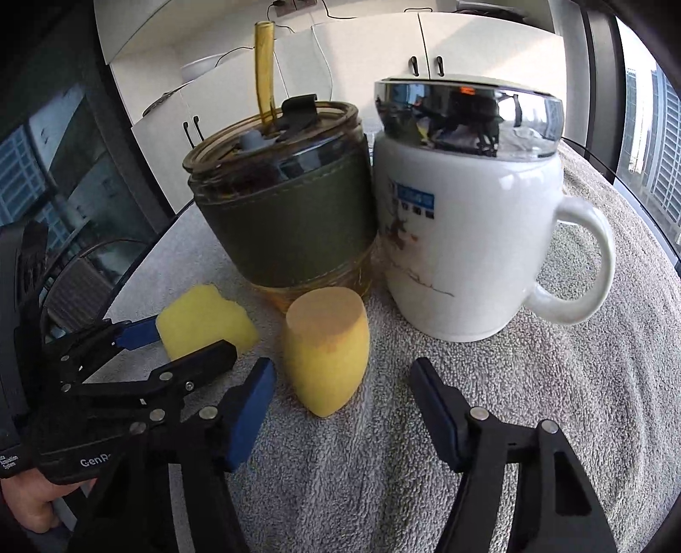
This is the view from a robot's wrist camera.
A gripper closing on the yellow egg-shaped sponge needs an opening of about 3.7 cm.
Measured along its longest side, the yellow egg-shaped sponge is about 5.9 cm.
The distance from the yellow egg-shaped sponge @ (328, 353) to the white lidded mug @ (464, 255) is 6.2 cm.
